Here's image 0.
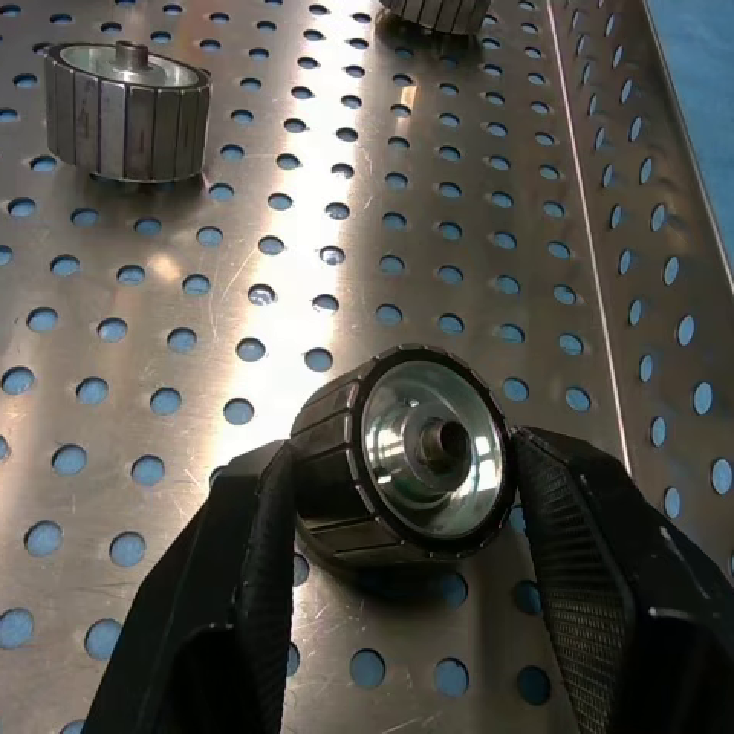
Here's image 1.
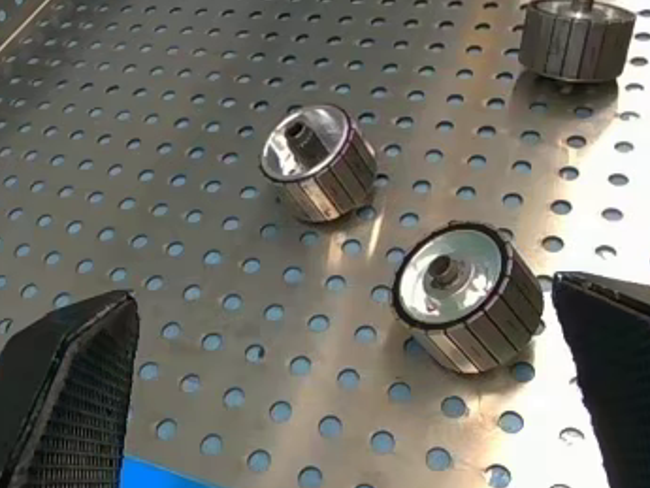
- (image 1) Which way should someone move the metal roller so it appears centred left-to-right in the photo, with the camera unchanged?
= left
